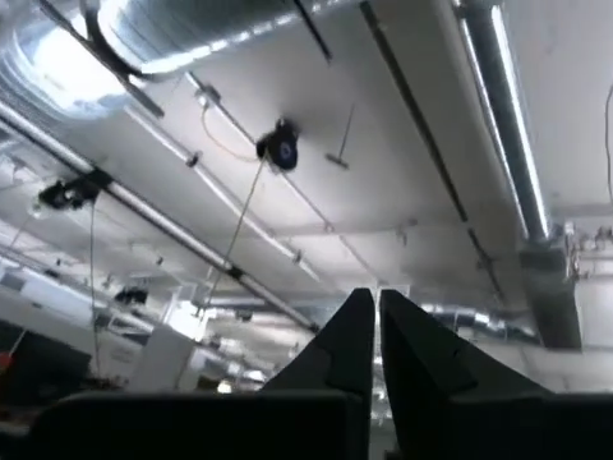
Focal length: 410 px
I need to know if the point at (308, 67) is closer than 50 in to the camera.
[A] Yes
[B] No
[B] No

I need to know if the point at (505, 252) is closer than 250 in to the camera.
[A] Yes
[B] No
[A] Yes

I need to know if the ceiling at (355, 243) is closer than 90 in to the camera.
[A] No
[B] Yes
[A] No

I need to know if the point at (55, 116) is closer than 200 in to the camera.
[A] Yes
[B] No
[A] Yes

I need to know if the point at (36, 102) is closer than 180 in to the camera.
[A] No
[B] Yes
[B] Yes

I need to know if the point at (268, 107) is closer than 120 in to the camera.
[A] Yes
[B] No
[A] Yes

